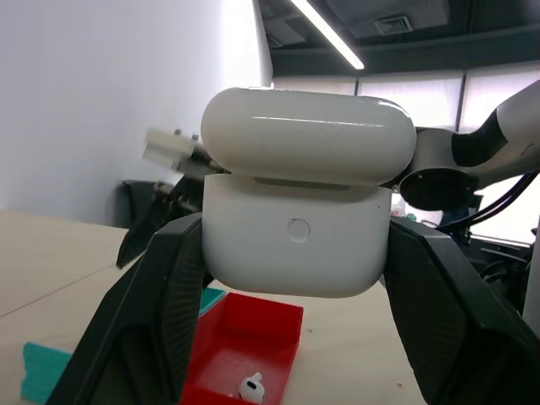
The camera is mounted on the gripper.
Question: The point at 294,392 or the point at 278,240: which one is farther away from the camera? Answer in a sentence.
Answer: Of the point at 294,392 and the point at 278,240, the more remote from the camera is the point at 294,392.

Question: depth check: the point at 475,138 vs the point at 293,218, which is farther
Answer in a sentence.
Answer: Measured from the camera, the farther of the point at 475,138 and the point at 293,218 is the point at 475,138.

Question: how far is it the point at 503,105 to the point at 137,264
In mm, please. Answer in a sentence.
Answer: In the real scene, the point at 503,105 and the point at 137,264 are separated by 344 millimeters, point to point.

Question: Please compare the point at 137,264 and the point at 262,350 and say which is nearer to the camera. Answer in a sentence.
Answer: Of the point at 137,264 and the point at 262,350, the shallower in depth is the point at 137,264.

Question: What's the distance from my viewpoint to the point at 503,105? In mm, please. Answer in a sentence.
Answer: From the lens, the point at 503,105 is about 296 millimeters away.

